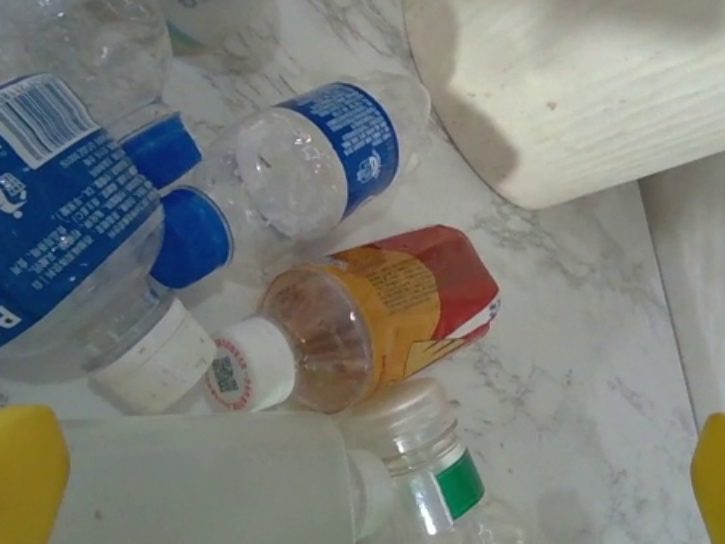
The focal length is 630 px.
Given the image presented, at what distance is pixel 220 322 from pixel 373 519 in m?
0.09

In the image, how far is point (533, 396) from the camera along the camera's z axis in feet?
1.34

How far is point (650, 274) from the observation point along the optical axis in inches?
26.59

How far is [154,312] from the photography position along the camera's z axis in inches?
6.85

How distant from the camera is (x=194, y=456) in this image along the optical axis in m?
0.16

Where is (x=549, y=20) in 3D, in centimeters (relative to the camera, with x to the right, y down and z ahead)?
(10.9, -14.7, 35.7)

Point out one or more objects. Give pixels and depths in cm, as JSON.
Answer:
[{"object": "milky white bottle", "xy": [200, 522], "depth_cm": 15.3}, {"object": "orange-labelled bottle", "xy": [383, 322], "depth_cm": 22.5}]

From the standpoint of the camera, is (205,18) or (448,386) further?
(448,386)

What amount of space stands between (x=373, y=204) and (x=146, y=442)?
8.42 inches

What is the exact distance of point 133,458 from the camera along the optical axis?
0.15 meters

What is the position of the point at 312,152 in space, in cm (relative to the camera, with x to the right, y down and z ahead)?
(-1.8, -4.4, 23.1)

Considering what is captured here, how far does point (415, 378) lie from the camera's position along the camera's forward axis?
0.822 feet

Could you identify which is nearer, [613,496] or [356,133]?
[356,133]

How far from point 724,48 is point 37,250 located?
1.110 feet

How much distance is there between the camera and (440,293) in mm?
254

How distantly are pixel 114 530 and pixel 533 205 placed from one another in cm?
39.5

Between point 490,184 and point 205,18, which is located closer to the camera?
point 205,18

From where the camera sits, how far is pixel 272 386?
0.20 meters
